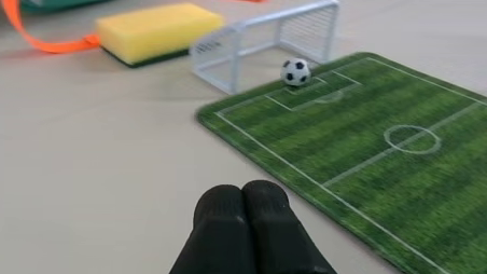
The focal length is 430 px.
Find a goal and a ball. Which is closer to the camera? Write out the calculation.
Goal: at (268, 40), depth ≈ 40.1 cm
Ball: at (294, 70), depth ≈ 33.2 cm
Depths: 33.2 < 40.1
Answer: ball
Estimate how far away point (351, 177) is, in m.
0.24
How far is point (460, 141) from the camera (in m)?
0.27
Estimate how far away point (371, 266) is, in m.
0.19
